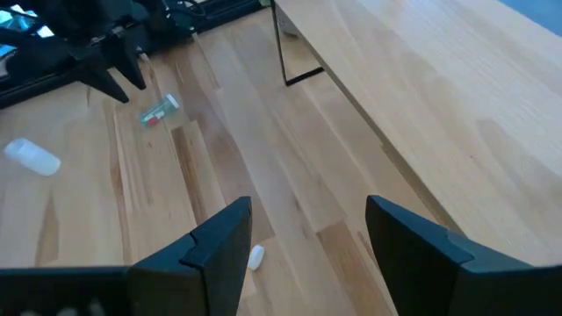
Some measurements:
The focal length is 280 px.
How far are the tips of the gripper jaws from the white cap located at [256, 254]? A rough figure will do. Approximately 0.24 m.
